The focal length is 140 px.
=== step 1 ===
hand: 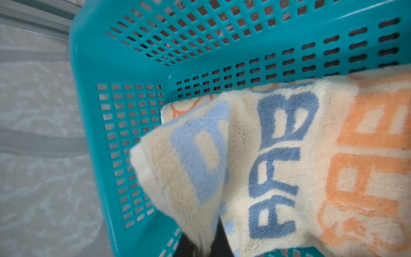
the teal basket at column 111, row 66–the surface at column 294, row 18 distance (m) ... 0.185
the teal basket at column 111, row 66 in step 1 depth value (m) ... 0.163
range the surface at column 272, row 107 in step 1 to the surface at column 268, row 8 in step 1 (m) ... 0.082
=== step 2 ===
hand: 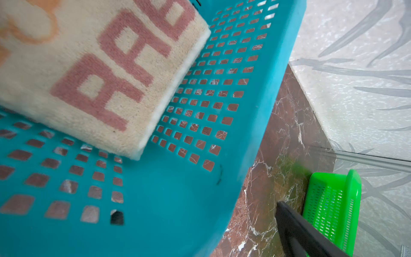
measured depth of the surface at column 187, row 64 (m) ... 0.128
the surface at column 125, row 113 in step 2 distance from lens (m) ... 0.106
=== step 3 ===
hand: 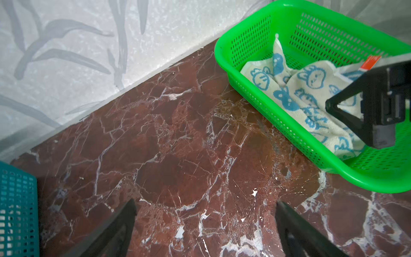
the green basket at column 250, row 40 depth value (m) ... 0.365
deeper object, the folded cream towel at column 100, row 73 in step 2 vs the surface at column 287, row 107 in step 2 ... surface at column 287, row 107 in step 2
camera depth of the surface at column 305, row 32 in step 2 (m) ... 0.295
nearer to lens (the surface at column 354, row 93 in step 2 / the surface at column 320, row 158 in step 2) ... surface at column 354, row 93 in step 2
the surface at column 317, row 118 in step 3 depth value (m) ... 0.290
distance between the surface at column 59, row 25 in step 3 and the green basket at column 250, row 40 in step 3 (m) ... 0.415
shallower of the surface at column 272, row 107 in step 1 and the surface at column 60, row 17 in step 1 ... surface at column 272, row 107 in step 1
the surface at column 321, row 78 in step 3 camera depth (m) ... 0.326
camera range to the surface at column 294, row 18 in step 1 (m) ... 0.114
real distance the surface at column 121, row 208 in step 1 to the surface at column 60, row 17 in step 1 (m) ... 0.234
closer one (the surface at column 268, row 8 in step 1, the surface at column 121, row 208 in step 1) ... surface at column 268, row 8 in step 1
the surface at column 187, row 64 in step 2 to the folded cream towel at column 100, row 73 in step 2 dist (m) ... 0.066
